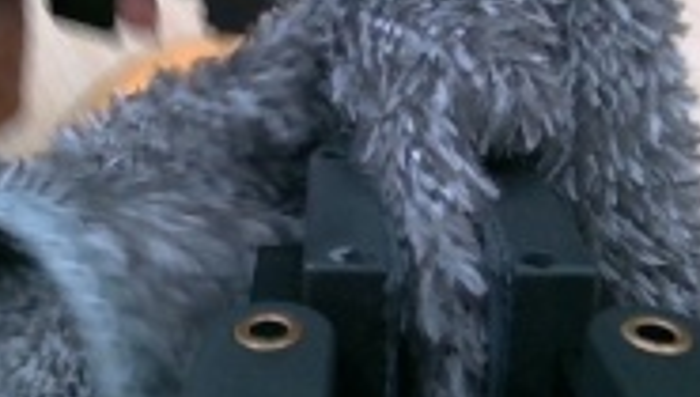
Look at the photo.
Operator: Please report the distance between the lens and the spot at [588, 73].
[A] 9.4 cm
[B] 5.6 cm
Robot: A
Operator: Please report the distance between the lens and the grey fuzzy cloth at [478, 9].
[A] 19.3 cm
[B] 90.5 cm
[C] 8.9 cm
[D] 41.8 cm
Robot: C
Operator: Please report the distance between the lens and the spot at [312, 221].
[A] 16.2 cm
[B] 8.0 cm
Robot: B
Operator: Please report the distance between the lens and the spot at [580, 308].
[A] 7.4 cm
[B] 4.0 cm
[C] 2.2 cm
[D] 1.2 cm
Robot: A
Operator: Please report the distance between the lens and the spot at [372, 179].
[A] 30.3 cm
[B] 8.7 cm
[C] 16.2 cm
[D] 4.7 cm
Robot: B
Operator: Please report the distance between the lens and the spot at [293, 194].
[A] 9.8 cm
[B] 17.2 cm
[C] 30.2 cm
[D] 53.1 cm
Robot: A
